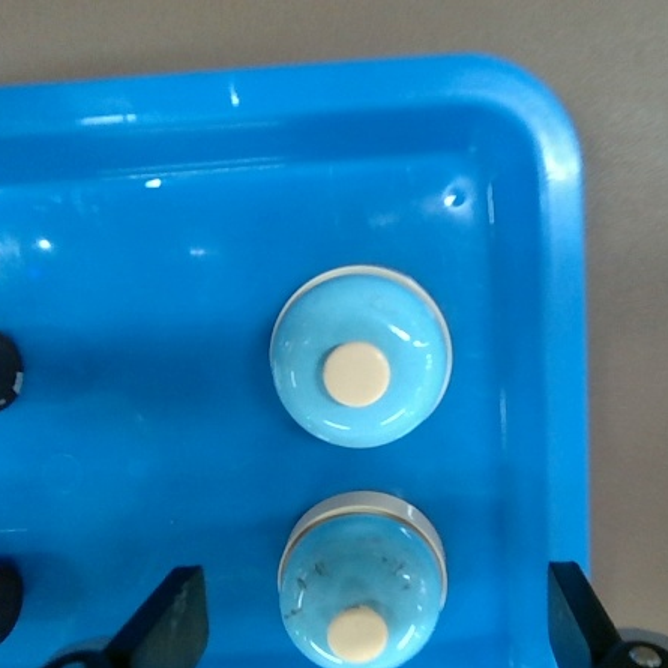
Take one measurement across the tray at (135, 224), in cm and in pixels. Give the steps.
Actual size ≈ 20.5 cm
Opposite edges: (24, 387), (584, 387)
Size in the image = 584 - 24 = 560 px
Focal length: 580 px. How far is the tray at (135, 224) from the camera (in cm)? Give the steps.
Depth = focal length · actual size / size in the image = 580 · 20.5 / 560 = 21.2 cm
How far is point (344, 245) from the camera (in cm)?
21.1
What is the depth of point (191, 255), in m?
0.211
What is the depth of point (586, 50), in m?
0.202
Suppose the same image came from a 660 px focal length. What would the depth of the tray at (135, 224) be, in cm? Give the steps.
Depth = focal length · actual size / size in the image = 660 · 20.5 / 560 = 24.2 cm
